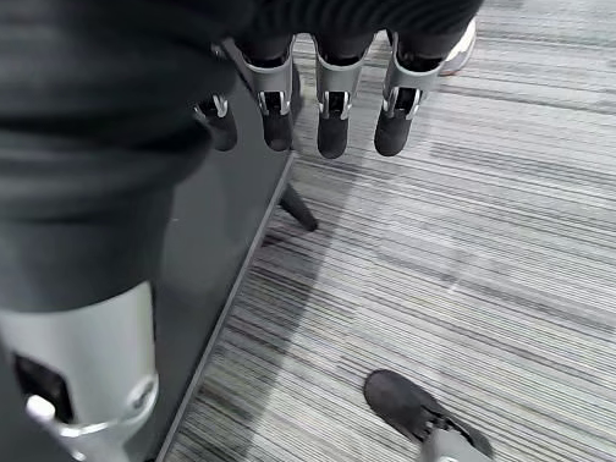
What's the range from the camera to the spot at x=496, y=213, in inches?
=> 23.7 inches.
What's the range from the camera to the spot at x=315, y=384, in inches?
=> 23.8 inches.
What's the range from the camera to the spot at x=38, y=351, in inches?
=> 2.8 inches.
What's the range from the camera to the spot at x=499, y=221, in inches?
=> 23.5 inches.
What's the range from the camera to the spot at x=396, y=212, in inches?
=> 25.7 inches.
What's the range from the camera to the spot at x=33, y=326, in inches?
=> 2.7 inches.
